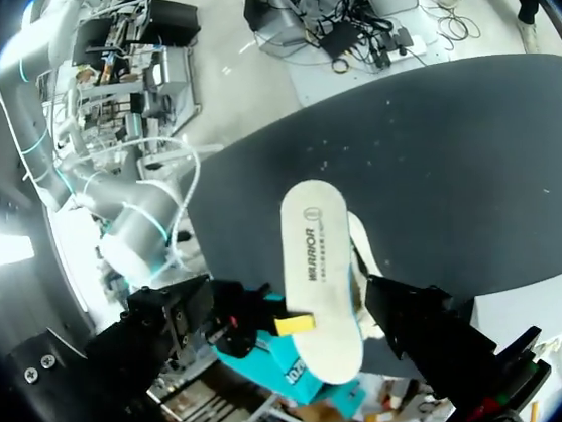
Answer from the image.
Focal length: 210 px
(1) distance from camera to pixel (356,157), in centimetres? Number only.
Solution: 31.2
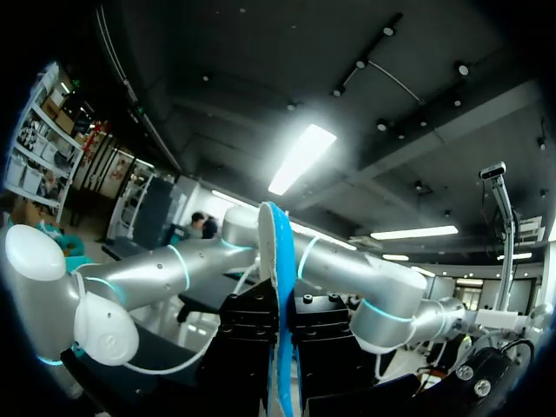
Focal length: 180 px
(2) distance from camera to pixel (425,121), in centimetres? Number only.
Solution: 121.4
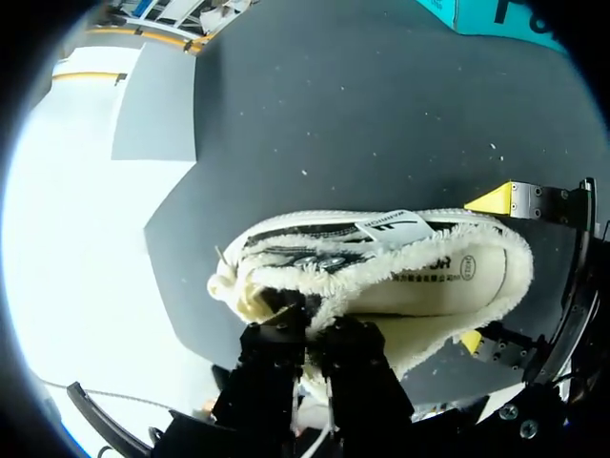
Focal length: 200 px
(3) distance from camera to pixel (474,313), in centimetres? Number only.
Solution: 9.8
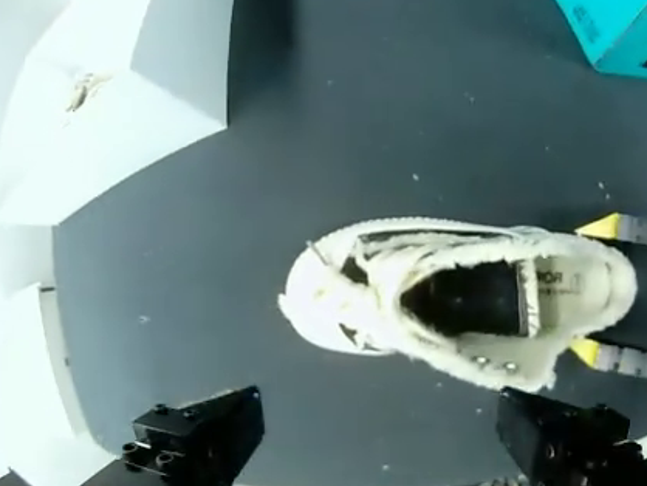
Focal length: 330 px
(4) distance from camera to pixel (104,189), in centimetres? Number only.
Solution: 35.6
